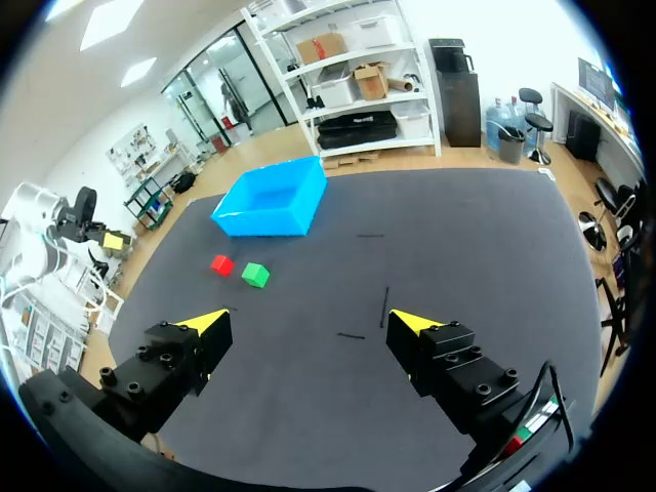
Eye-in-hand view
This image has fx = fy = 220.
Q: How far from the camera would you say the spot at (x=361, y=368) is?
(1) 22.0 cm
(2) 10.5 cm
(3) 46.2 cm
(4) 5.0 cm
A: 1
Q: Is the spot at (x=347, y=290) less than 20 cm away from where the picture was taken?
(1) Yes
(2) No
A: 2
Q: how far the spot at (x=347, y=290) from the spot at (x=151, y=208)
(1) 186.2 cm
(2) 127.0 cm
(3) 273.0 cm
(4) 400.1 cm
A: 4
